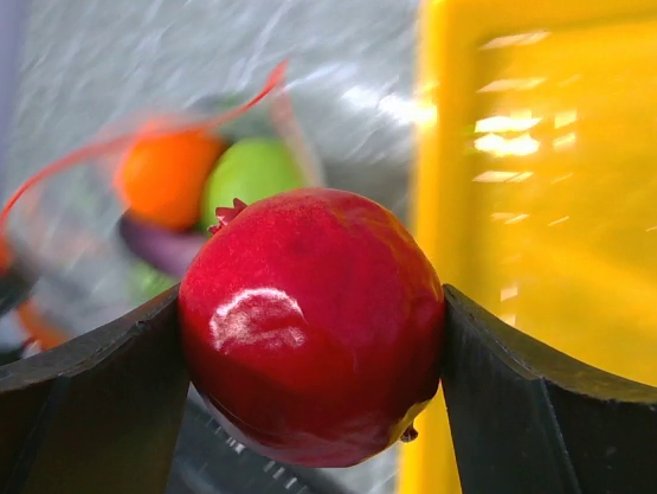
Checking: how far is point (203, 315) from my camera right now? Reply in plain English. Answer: Point (203, 315) lies at roughly 0.108 metres from the camera.
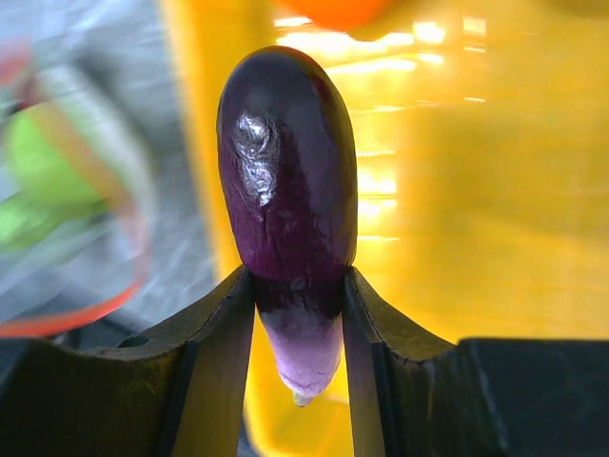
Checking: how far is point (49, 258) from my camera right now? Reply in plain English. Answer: Point (49, 258) lies at roughly 0.439 metres from the camera.
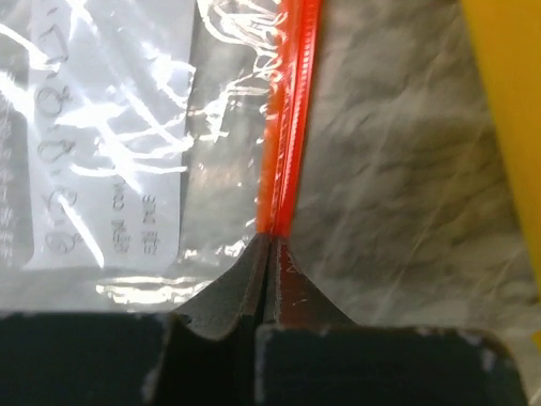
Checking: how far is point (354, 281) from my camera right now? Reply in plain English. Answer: Point (354, 281) lies at roughly 0.160 metres from the camera.
